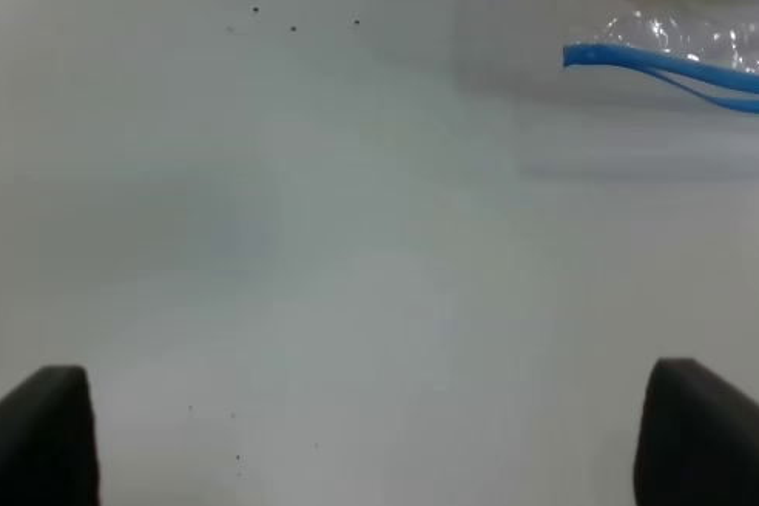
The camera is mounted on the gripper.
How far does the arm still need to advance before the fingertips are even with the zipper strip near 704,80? 29.6 cm.
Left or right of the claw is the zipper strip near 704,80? Right.
